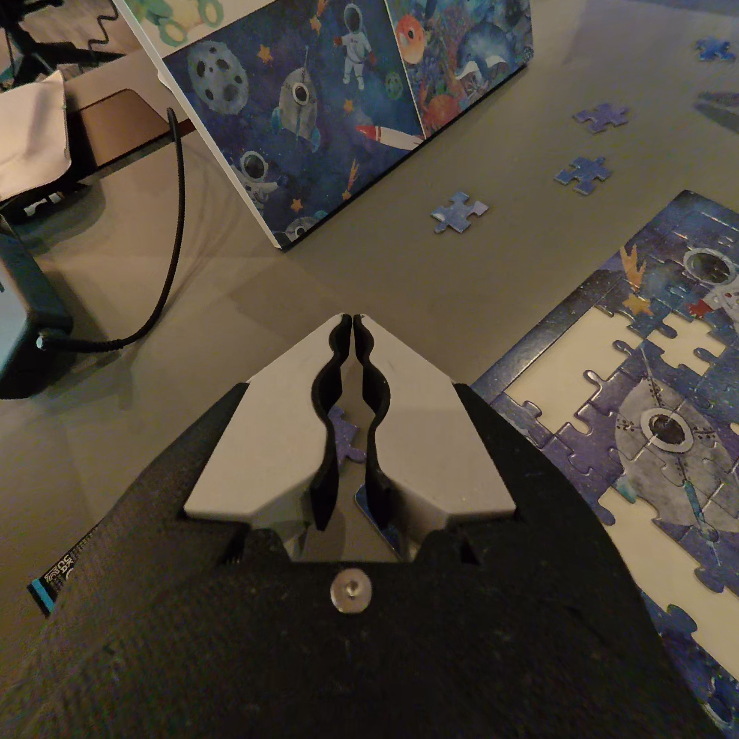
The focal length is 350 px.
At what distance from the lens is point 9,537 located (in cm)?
16.9

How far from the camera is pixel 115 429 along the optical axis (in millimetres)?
189

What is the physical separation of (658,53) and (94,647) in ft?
1.666

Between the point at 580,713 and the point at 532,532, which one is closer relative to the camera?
the point at 580,713

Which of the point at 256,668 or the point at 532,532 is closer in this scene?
the point at 256,668

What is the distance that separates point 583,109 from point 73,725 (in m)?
0.408

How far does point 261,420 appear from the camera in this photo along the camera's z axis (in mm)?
84

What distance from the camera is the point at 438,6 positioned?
0.234 meters

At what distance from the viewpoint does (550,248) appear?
0.743 feet

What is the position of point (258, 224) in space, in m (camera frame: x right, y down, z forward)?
(-0.083, -0.108, 0.246)

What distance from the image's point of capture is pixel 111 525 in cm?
6.2

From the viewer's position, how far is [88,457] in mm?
183

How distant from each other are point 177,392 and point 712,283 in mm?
322

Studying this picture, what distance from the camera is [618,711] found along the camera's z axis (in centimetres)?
4.3

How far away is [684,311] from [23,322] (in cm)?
36.2

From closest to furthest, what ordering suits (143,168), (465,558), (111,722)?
(111,722), (465,558), (143,168)

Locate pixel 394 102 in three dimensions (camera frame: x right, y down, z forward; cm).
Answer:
(1.7, -19.3, 24.0)

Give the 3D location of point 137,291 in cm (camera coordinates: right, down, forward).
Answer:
(-15.8, -5.4, 22.6)

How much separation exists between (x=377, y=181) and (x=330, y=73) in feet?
0.237

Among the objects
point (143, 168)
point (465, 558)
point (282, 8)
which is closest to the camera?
point (465, 558)

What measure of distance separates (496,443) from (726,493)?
164mm

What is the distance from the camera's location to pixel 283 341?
207 mm
